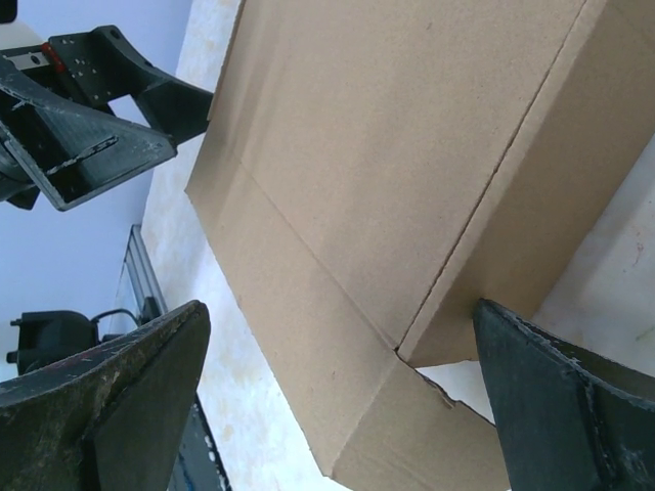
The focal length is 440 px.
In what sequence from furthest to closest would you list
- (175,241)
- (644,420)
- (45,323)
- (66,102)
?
(175,241) > (45,323) > (66,102) > (644,420)

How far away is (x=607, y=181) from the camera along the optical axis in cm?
14.7

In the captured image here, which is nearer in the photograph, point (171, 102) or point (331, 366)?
point (331, 366)

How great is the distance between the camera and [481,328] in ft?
0.46

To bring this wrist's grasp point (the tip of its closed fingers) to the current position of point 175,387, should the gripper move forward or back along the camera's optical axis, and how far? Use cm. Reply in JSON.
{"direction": "back", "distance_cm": 2.8}

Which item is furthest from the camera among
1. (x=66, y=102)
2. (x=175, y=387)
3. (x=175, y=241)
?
(x=175, y=241)

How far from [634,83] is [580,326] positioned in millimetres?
85

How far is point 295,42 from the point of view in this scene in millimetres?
236

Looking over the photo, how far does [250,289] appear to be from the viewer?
0.24 metres

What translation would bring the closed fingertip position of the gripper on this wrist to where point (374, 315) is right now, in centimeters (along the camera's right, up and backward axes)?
(1.4, -0.6, -2.7)

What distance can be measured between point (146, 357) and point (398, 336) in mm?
91

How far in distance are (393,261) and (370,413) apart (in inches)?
2.36

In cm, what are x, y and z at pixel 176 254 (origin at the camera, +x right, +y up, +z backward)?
(-19.4, -1.1, -58.3)

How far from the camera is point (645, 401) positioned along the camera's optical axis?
2.62 inches

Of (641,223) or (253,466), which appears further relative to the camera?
(253,466)

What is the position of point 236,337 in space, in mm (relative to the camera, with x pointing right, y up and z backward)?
(-81, -83, -404)

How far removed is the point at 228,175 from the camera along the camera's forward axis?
0.28 meters

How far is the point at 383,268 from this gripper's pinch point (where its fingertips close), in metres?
0.03

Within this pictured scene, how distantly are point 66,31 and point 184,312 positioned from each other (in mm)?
667

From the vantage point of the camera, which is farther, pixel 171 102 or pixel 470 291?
pixel 171 102

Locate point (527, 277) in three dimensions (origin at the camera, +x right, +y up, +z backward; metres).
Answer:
(0.074, -0.012, -0.159)

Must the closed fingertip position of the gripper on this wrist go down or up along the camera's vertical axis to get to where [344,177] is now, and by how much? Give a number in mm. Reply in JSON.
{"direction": "up", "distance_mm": 52}

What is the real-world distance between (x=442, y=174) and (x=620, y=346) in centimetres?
8.5

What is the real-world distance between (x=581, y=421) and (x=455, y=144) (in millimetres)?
100

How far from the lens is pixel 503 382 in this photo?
0.12 m

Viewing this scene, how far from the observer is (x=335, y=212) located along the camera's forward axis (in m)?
0.20

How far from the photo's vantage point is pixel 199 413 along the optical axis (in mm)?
460
